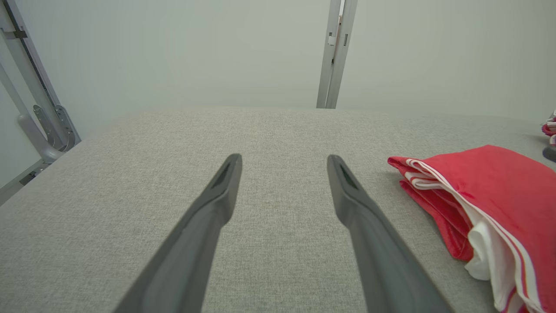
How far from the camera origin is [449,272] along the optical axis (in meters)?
0.186

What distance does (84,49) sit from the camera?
68.1cm

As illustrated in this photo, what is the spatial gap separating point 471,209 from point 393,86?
68.6 cm

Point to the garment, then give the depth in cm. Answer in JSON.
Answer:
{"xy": [491, 186], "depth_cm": 21.2}

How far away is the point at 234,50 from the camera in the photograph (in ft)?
2.278

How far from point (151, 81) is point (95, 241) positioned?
69.5 centimetres

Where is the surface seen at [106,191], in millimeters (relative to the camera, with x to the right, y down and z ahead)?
(-208, 51, 251)

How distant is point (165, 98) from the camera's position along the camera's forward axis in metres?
0.779

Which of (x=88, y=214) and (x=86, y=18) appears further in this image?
(x=86, y=18)

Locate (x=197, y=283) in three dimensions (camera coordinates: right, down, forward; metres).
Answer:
(-0.024, 0.040, 0.062)

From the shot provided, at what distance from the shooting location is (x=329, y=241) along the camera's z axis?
0.678 ft

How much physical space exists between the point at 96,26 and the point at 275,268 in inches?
35.06

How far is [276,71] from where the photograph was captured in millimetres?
734

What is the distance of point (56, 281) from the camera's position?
16.9 centimetres

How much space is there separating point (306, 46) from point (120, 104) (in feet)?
2.354

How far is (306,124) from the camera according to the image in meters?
0.400

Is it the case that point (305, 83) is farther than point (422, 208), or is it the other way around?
point (305, 83)

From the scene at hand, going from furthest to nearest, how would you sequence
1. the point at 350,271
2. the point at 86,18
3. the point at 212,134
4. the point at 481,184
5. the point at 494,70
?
the point at 494,70, the point at 86,18, the point at 212,134, the point at 481,184, the point at 350,271
